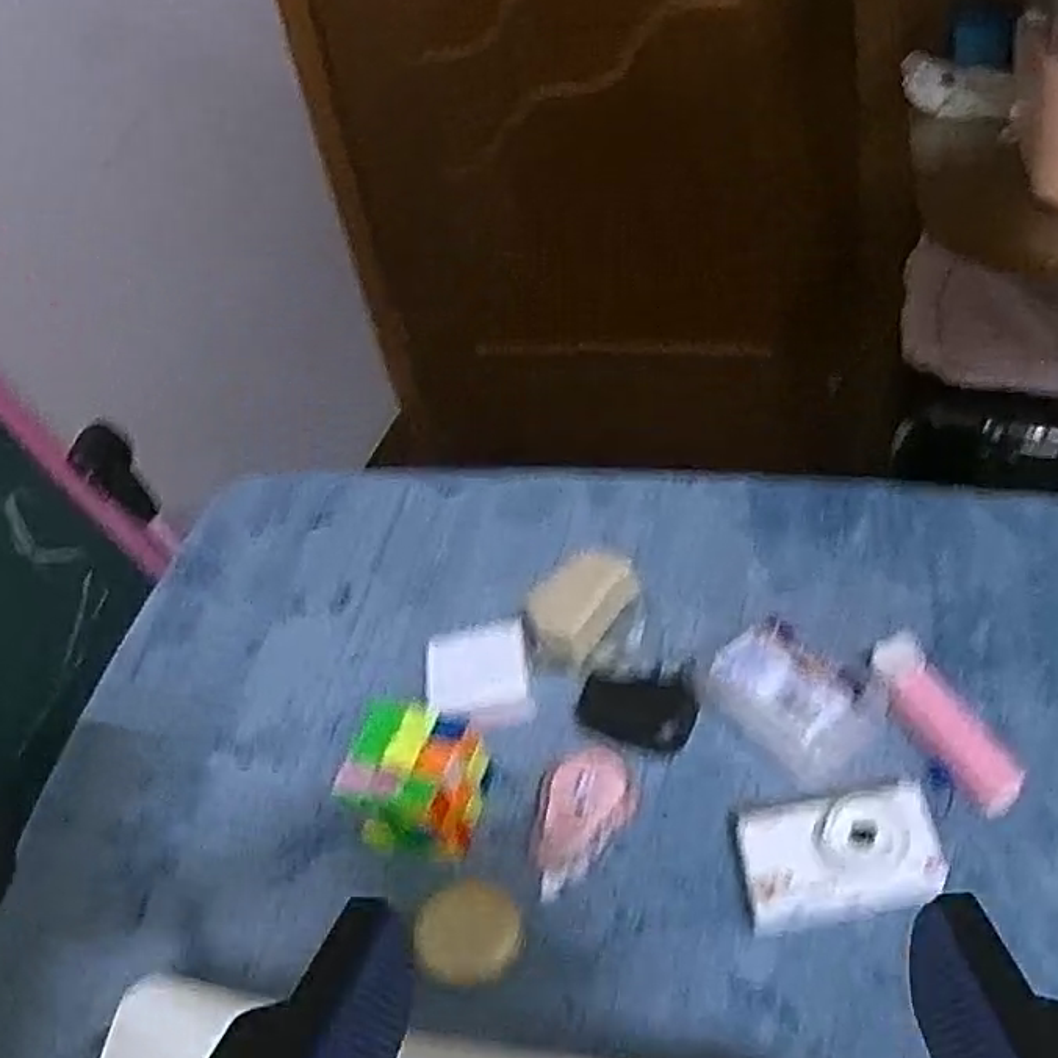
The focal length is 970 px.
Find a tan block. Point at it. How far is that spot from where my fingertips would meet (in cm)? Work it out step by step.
Where the fingertips would meet: pixel (673, 929), depth ≈ 12.9 cm
Tan block: pixel (586, 611), depth ≈ 50.0 cm
Ahead = object depth - fingertip depth = 50.0 - 12.9 = 37.1 cm
Right of the fingertips ≈ -4.2 cm
Down from the fingertips ≈ -6.4 cm
Total distance = √(ahead² + right² + down²) = √(37.1² + (-4.2)² + (-6.4)²) = 37.9 cm
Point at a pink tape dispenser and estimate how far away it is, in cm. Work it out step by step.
Pixel: (582, 803)
Edges: (534, 864), (618, 757)
Span in the image = √((618 - 534)² + (864 - 757)²) = 136 px
True span ≈ 6.7 cm
Depth = focal length × true span / span in the image = 970 × 6.7 / 136 = 47.8 cm
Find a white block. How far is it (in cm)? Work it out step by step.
Pixel: (481, 673)
Edges: (425, 676), (532, 672)
Span in the image = √((532 - 425)² + (676 - 672)²) = 107 px
True span ≈ 5.9 cm
Depth = focal length × true span / span in the image = 970 × 5.9 / 107 = 53.5 cm
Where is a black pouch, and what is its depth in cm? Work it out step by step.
Pixel: (637, 712)
Edges: (573, 716), (698, 710)
Span in the image = √((698 - 573)² + (716 - 710)²) = 125 px
True span ≈ 6.6 cm
Depth = focal length × true span / span in the image = 970 × 6.6 / 125 = 51.2 cm
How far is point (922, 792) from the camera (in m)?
0.464
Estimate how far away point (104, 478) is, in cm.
72.2
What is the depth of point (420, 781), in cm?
44.0
